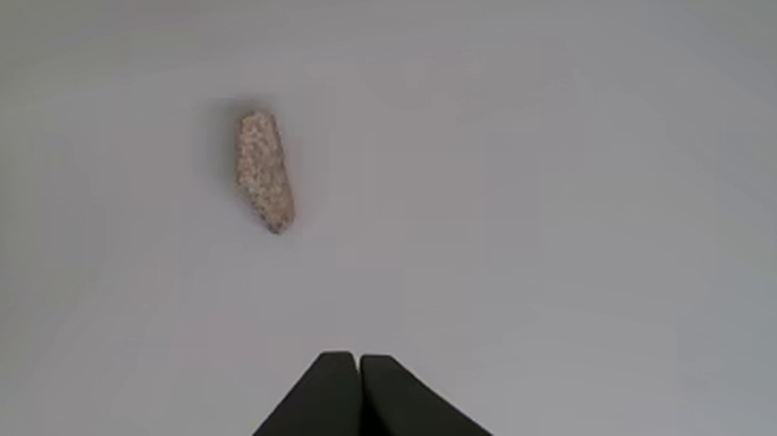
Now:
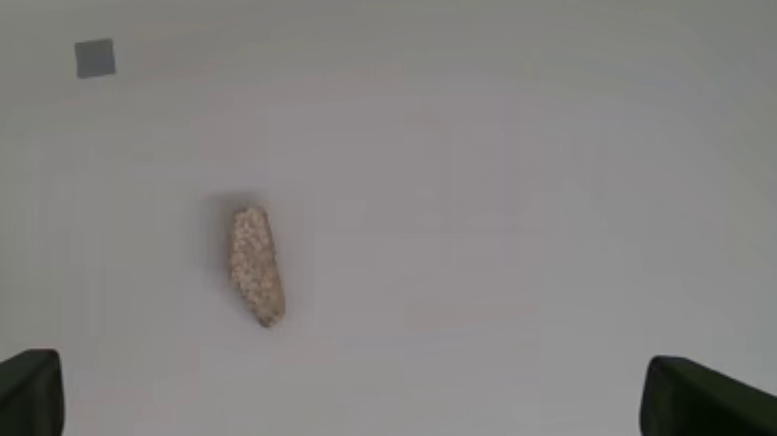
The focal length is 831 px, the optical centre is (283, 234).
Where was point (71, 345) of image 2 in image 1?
[81, 257]
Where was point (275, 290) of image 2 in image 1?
[284, 195]
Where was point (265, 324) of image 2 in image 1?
[274, 230]
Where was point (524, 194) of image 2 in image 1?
[542, 96]
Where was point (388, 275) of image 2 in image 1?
[402, 181]
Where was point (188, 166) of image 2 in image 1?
[195, 73]
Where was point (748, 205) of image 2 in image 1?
[774, 104]
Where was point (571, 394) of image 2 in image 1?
[589, 299]
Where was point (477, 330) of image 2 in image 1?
[494, 236]
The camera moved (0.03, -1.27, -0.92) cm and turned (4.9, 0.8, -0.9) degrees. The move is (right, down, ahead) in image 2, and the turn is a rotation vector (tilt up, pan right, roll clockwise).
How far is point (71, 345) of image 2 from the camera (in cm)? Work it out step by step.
In image 1: (81, 257)
Lens distortion: small
Corrected for the turn = (81, 257) rotated by (-4.9, -0.8, 0.9) degrees = (67, 325)
Shift in y = 325 - 345 = -20 px
Pixels from centre = 325 - 234 = 91 px
Depth = (focal length · move down - pixels from centre · move ahead) / shift = (831 · (-1.27) - 91 · (-0.92)) / (-20) = (-1055.37 - (-83.72)) / (-20) = -971.65 / (-20) = 48.6 cm
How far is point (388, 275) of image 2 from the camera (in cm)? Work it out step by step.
In image 1: (402, 181)
Lens distortion: small
Corrected for the turn = (402, 181) rotated by (-4.9, -0.8, 0.9) degrees = (390, 254)
Shift in y = 254 - 275 = -21 px
Pixels from centre = 254 - 234 = 20 px
Depth = (focal length · move down - pixels from centre · move ahead) / shift = (831 · (-1.27) - 20 · (-0.92)) / (-21) = (-1055.37 - (-18.4)) / (-21) = -1036.97 / (-21) = 49.4 cm
